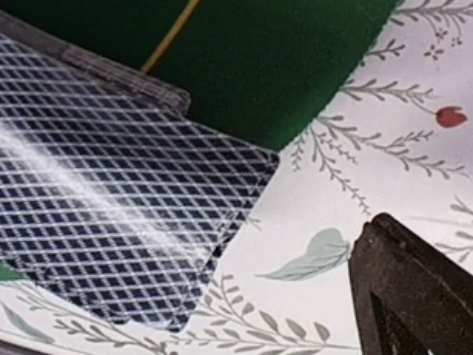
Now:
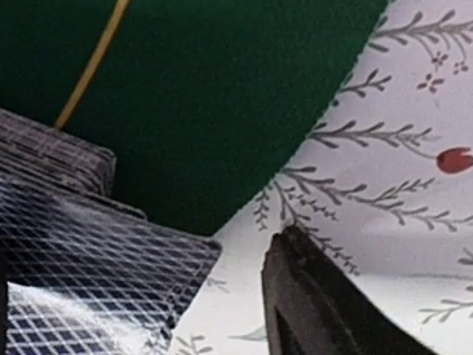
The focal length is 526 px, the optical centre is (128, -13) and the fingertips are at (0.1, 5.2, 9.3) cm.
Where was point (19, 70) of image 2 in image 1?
[115, 24]
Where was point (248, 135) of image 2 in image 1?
[295, 85]
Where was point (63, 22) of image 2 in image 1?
out of view
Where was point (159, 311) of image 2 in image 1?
[221, 217]
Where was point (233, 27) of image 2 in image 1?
out of view
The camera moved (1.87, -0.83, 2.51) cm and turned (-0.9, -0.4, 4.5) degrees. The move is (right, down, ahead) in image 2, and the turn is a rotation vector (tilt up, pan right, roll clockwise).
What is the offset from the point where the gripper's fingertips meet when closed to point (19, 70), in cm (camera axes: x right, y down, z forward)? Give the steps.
Match in image 1: (115, 24)
Lens distortion: small
Corrected for the turn = (115, 24) rotated by (0.9, 0.4, -4.5) degrees = (121, 16)
Parallax in x = 121 − 19 = 102 px
Pixels from centre = 121 − 128 = -7 px
Depth = (focal length × move right − pixels from centre × move ahead) / parallax = (526 × 1.87 − (-7) × 2.51) / 102 = (983.62 − (-17.57)) / 102 = 1001.19 / 102 = 9.8 cm
Right of the camera = (x − centre x) × depth / focal length = (19 − 128) × 9.8 / 526 = -2.0 cm
Down from the camera = (y − centre y) × depth / focal length = (70 − (-13)) × 9.8 / 526 = 1.5 cm
From the fingertips = (right, down, depth) − fingertips = (-2.0, 1.5, 9.8) − (0.1, 5.2, 9.3) = (-2.1, -3.7, 0.5) cm
Would closing now pinch that exact spot? no
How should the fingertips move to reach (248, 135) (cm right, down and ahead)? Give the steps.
Match in image 1: (295, 85)
Lens distortion: small
Corrected for the turn = (295, 85) rotated by (0.9, 0.4, -4.5) degrees = (305, 63)
Parallax in y = 63 − 135 = -72 px
Pixels from centre = 63 − (-13) = 76 px
Depth = (focal length × move down − pixels from centre × move ahead) / parallax = (526 × (-0.83) − 76 × 2.51) / (-72) = (-436.58 − 190.76) / (-72) = -627.34 / (-72) = 8.7 cm
Right of the camera = (x − centre x) × depth / focal length = (248 − 128) × 8.7 / 526 = 2.0 cm
Down from the camera = (y − centre y) × depth / focal length = (135 − (-13)) × 8.7 / 526 = 2.4 cm
From the fingertips = (right, down, depth) − fingertips = (2.0, 2.4, 8.7) − (0.1, 5.2, 9.3) = (1.9, -2.8, -0.6) cm
Would closing now pinch that exact spot? no
